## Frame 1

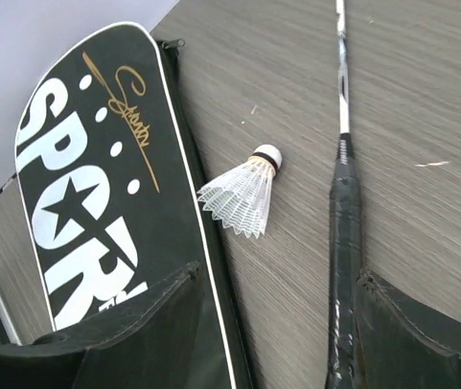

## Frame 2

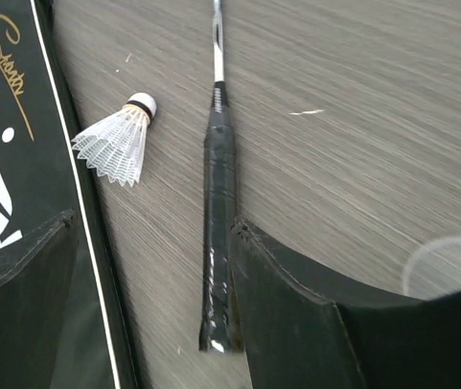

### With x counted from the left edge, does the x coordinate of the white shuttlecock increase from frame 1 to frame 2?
No

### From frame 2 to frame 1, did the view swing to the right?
No

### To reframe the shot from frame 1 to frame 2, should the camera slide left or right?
Right

